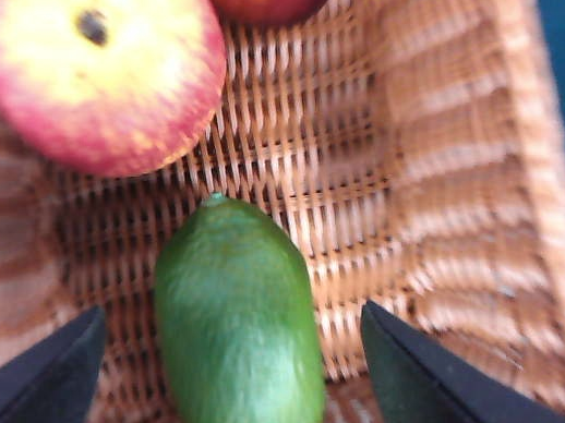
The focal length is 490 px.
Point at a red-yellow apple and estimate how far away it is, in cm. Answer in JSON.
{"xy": [99, 43], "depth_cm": 12.7}
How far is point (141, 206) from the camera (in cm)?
19.5
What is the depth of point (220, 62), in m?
0.147
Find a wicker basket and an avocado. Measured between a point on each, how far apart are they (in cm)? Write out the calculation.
Wicker basket: pixel (387, 124), depth ~ 19.6 cm
Avocado: pixel (232, 295), depth ~ 14.0 cm
Offset in the image plane ~ 8.3 cm
Depth offset = 19.6 - 14.0 = 5.6 cm
Distance = sqrt(offset in the image plane**2 + depth offset**2) = sqrt(8.3**2 + 5.6**2) = 10.0 cm
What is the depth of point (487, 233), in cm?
16.4
